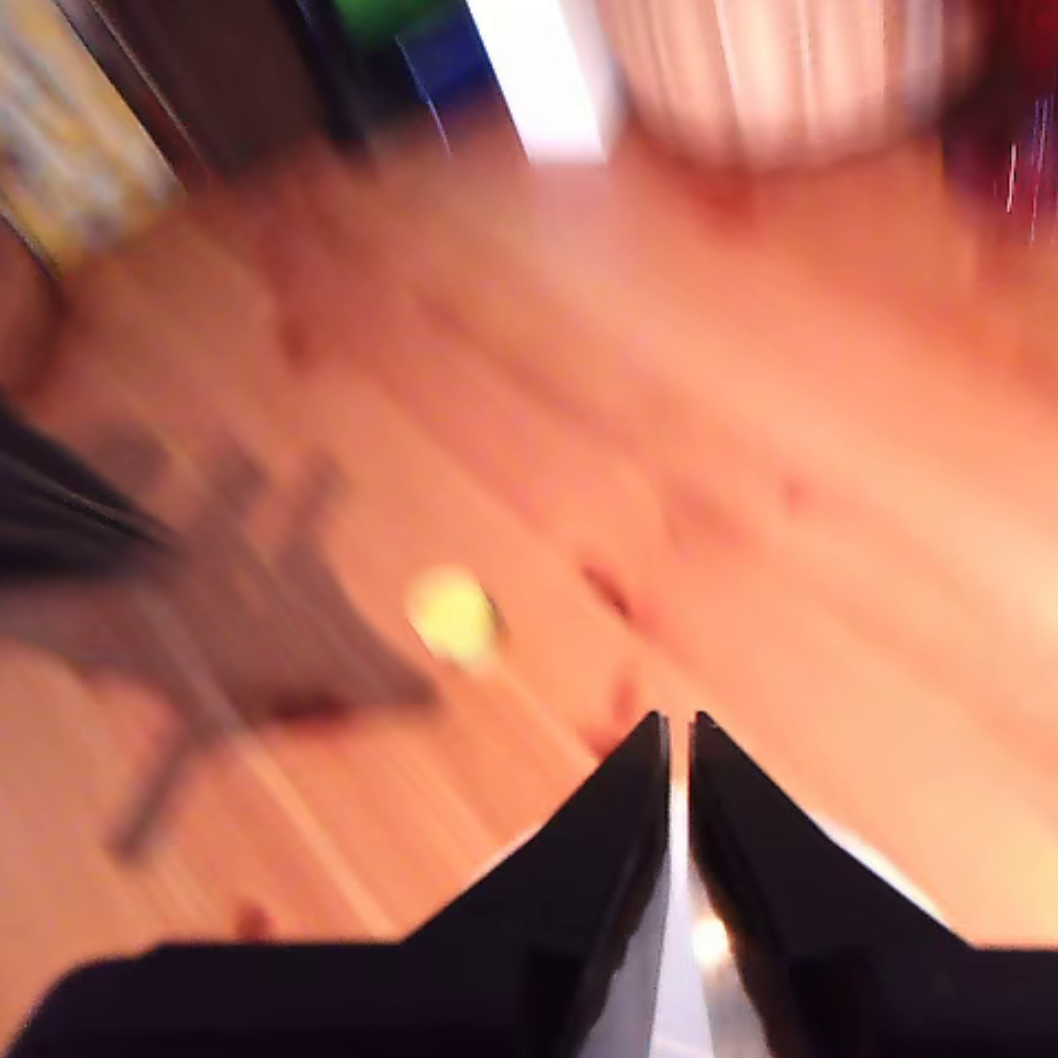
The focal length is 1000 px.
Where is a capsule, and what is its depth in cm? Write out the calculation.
Location: (451, 612)
Edges: (425, 643), (487, 596)
Span in pixels = sqrt((487 - 425)^2 + (643 - 596)^2) = 78 px
Physical span: about 3.3 cm
Depth = focal length * physical span / span in pixels = 1000 * 3.3 / 78 = 42.3 cm
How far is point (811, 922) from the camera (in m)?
0.081
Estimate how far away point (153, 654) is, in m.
0.468
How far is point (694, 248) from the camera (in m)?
0.551
